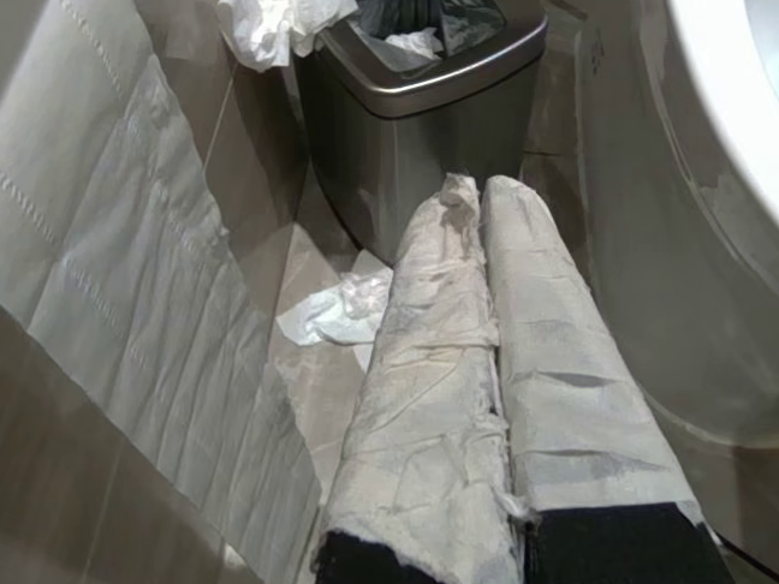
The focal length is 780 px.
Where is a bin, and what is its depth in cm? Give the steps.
Location: (415, 119)
Edge pixels: (298, 99), (544, 46)
Span in the image = √((544 - 298)² + (99 - 46)²) = 252 px
True span ≈ 21.4 cm
Depth = focal length × true span / span in the image = 780 × 21.4 / 252 = 66.2 cm
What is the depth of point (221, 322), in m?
0.343
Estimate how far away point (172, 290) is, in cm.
28.5
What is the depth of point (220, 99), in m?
0.591
